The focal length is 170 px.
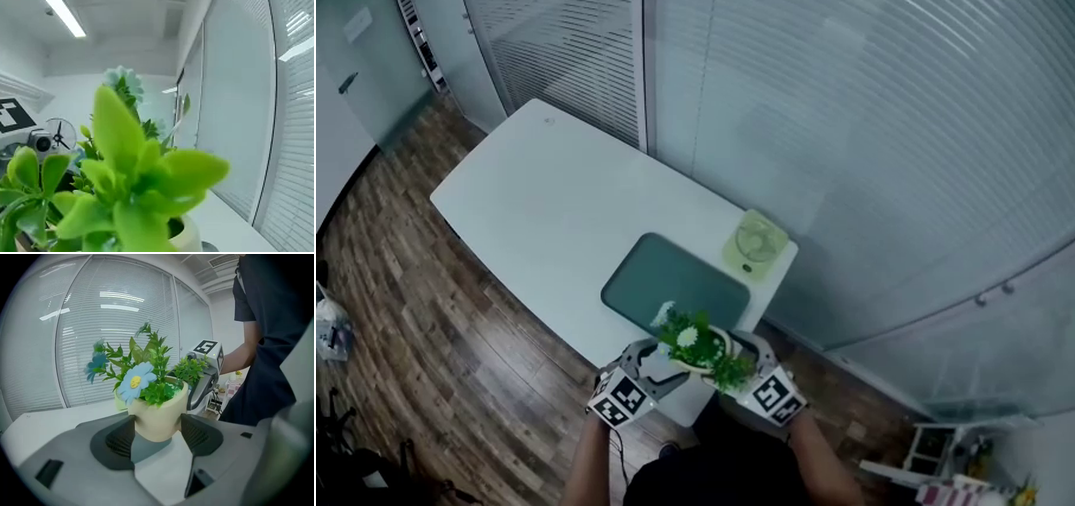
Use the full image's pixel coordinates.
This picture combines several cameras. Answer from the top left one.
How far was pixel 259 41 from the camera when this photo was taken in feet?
2.44

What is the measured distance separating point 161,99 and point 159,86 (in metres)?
0.25

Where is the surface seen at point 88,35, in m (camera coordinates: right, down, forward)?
(-1.261, -1.865, 3.321)

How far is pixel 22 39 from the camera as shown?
273.6 centimetres

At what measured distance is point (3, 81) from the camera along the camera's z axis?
7.277 ft

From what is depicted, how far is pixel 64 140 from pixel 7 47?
6.550 feet

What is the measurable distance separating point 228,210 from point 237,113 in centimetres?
49.7

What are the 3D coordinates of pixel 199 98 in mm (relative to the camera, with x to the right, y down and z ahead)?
(396, -264, 1695)

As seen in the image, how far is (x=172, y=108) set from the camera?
3.42 meters

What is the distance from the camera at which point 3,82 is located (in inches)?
87.79

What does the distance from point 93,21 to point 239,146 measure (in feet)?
10.61

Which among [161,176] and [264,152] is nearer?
[161,176]

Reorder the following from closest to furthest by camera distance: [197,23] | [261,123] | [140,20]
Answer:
1. [261,123]
2. [197,23]
3. [140,20]

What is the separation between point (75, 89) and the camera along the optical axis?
341.4cm

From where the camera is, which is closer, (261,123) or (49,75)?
(261,123)

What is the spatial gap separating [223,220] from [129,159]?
2.168ft

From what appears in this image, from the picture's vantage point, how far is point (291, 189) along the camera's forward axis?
1.510 feet

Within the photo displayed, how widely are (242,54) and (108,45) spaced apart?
3.19m

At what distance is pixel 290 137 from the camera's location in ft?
1.70

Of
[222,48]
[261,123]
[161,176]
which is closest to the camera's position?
[161,176]

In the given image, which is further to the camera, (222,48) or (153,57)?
(153,57)

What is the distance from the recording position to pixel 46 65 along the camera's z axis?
11.364ft

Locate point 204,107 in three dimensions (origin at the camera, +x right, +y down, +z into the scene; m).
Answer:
(0.398, -0.162, 1.526)
